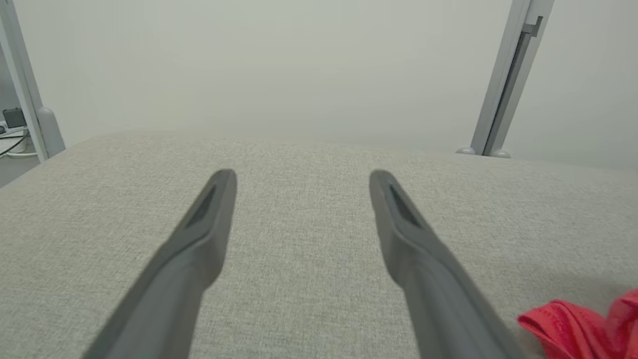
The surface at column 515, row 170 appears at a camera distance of 39cm.
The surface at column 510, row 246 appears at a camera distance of 28cm.
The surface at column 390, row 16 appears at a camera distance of 61cm.
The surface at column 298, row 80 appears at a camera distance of 70cm.
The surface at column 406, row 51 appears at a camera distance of 64cm.
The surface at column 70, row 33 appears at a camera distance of 71cm.
